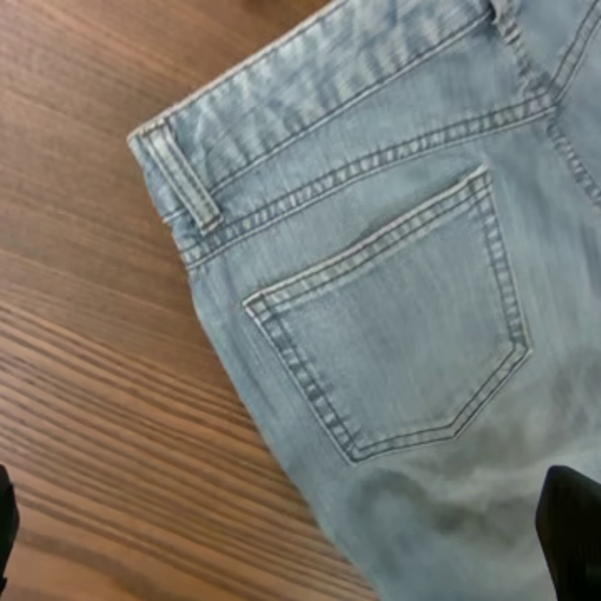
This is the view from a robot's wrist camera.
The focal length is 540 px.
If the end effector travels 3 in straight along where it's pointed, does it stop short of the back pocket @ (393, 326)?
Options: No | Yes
Yes
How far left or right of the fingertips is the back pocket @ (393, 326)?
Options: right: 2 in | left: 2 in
right: 2 in
